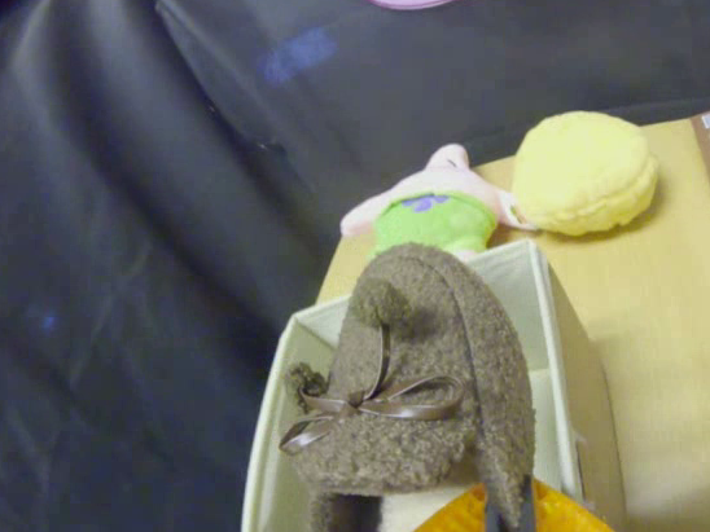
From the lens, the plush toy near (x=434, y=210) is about 45.7 centimetres away.
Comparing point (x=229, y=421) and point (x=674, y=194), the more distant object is point (x=229, y=421).
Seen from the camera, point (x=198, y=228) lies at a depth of 78.5 centimetres.
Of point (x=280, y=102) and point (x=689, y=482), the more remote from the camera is point (x=280, y=102).
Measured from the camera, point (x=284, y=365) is 31.2 centimetres away.
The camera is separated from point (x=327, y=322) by 33.6 centimetres.
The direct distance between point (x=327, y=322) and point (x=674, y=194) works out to 40.4 centimetres.
